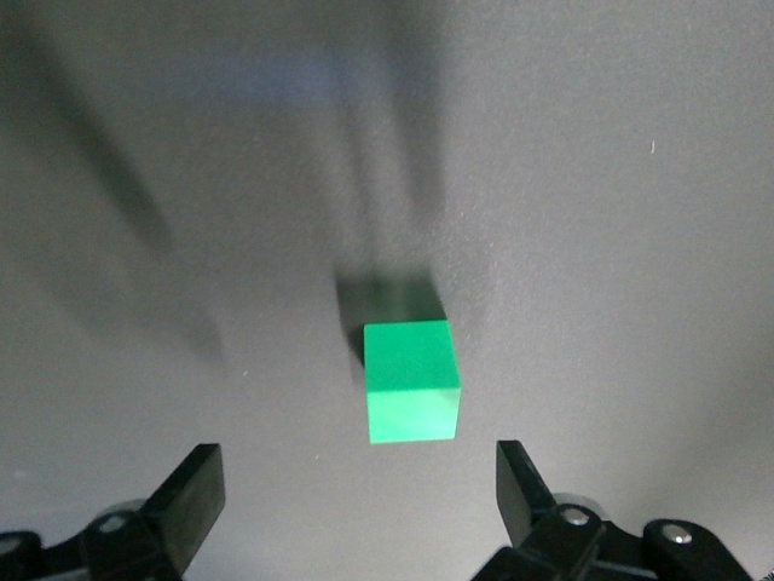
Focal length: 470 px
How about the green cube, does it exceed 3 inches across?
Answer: No.
